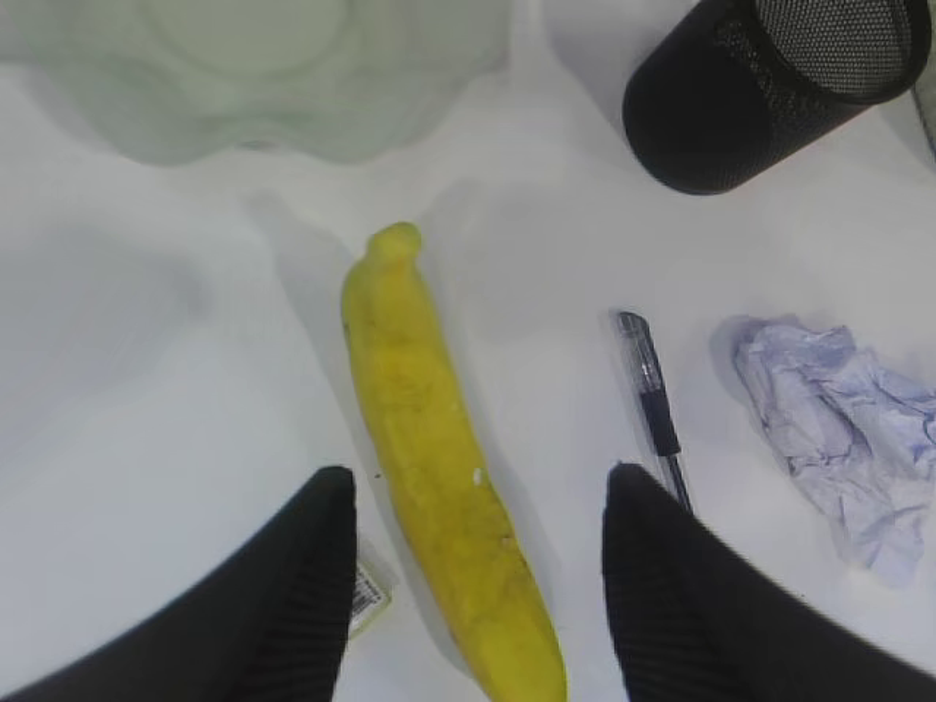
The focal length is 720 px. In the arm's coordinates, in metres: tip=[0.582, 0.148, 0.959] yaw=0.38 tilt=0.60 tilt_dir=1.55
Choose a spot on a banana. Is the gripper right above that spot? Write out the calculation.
Banana: pixel (454, 518)
Where the gripper would land: (358, 482)
Gap right in the image ≈ 0.032 m
Gap up in the image ≈ -0.012 m
Image right, in the arm's axes = (cos(yaw), sin(yaw)) = (cos(0.38), sin(0.38)) = (0.929, 0.371)
Image up, in the arm's axes = (-sin(yaw), cos(yaw)) = (-0.371, 0.929)
Move = gap right × image right + gap up × image up = 0.032 × (0.929, 0.371) + (-0.012) × (-0.371, 0.929) = (0.034, 0.001) m
Goal = tip + move = (0.582, 0.148) + (0.034, 0.001) = (0.616, 0.149) m
Length of the move = √(0.034² + 0.001²) = 0.034 m
Lined up (within 0.02 m)? 0.034 ≥ 0.02, so no
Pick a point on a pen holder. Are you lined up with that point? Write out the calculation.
Pen holder: pixel (752, 79)
Where the gripper would land: (358, 482)
Gap right in the image ≈ 0.131 m
Gap up in the image ≈ 0.150 m
Image right, in the arm's axes = (cos(yaw), sin(yaw)) = (cos(0.38), sin(0.38)) = (0.929, 0.371)
Image up, in the arm's axes = (-sin(yaw), cos(yaw)) = (-0.371, 0.929)
Move = gap right × image right + gap up × image up = 0.131 × (0.929, 0.371) + 0.150 × (-0.371, 0.929) = (0.066, 0.188) m
Goal = tip + move = (0.582, 0.148) + (0.066, 0.188) = (0.648, 0.336) m
Length of the move = √(0.066² + 0.188²) = 0.199 m
Lined up (within 0.02 m)? 0.199 ≥ 0.02, so no
